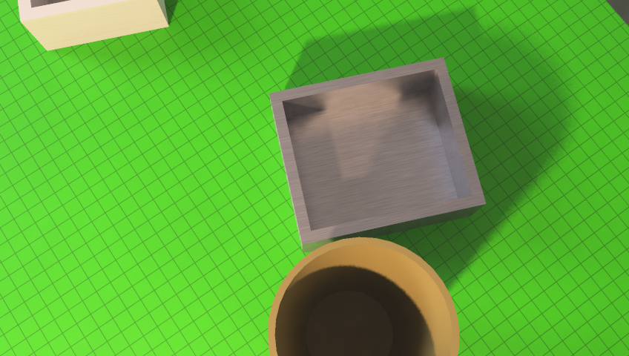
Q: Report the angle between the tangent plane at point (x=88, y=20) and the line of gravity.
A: 0°
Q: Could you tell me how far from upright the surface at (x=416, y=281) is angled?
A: 6°
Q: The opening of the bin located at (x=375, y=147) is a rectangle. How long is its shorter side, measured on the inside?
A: 7.6cm
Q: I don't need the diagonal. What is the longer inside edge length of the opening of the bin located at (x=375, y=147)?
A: 9.1cm
